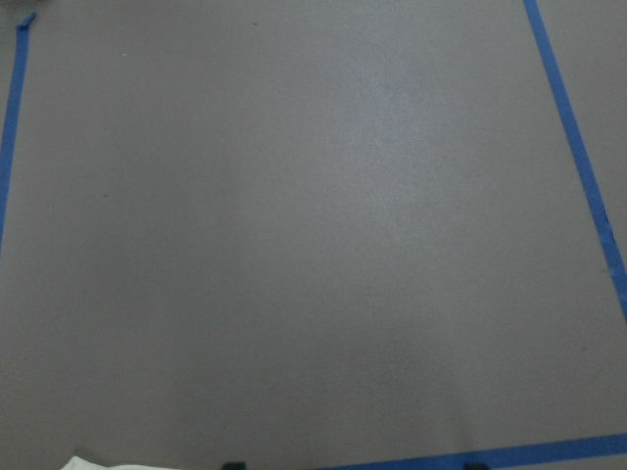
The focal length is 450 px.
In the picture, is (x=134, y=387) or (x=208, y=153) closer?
(x=134, y=387)

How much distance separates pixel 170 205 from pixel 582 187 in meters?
0.275

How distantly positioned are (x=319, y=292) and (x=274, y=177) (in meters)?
0.086

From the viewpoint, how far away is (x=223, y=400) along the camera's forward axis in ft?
0.868

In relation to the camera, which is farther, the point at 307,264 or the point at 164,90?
the point at 164,90

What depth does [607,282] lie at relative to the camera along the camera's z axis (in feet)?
0.913

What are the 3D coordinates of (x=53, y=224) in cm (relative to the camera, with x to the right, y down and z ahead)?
(-17.7, -0.6, 30.7)

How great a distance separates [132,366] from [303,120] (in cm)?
19.8

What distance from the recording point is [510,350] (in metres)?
0.268

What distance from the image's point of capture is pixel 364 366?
26.8cm

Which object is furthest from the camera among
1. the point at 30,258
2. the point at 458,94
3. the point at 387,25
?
the point at 387,25

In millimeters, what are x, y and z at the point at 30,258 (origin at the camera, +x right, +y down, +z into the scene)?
(-188, 16, 299)

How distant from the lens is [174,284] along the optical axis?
0.949 feet

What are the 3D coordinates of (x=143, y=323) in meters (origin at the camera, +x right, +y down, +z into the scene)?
(-0.106, 0.056, 0.281)

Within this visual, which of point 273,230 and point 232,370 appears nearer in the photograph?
point 232,370

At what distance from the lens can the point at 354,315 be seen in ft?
0.912

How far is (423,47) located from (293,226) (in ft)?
0.567

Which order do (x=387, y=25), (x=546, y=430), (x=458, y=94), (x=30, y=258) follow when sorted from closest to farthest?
(x=546, y=430) < (x=30, y=258) < (x=458, y=94) < (x=387, y=25)

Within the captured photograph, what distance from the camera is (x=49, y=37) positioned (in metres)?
0.361

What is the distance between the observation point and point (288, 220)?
30.1cm

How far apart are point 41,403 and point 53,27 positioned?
28.9 cm

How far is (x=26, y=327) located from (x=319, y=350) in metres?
0.184

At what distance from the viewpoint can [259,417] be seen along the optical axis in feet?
0.856
